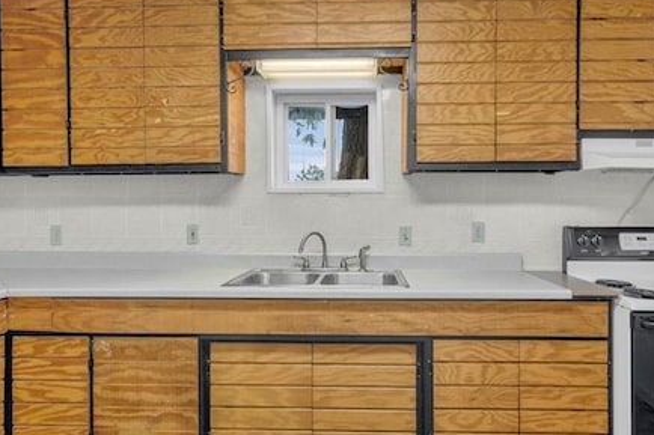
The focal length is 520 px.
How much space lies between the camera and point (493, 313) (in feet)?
7.22

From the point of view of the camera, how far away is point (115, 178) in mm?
2975

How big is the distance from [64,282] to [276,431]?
4.03 feet

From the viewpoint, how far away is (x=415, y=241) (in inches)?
112

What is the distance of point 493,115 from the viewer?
97.3 inches

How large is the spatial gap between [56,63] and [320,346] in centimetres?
191

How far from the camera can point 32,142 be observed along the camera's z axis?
8.75 feet

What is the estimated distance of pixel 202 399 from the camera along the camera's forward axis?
7.63ft

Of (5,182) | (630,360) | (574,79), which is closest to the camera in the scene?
(630,360)

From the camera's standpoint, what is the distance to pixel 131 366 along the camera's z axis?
234 cm

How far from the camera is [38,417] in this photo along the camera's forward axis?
239 centimetres

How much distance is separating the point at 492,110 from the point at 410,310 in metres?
1.05

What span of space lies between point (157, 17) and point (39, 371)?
174cm

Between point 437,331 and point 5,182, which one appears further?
point 5,182

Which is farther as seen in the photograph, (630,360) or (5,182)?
(5,182)

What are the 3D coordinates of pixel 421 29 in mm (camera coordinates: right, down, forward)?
(460, -917, 2473)

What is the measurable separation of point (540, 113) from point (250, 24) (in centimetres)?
148

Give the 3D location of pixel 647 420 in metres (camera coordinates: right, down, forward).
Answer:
(1.28, 0.81, 2.04)

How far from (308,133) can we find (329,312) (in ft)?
3.84

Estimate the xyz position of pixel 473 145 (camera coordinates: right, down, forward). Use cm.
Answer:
(72, -35, 249)

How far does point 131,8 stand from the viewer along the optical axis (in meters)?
2.58

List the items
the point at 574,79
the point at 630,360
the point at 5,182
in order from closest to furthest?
the point at 630,360
the point at 574,79
the point at 5,182
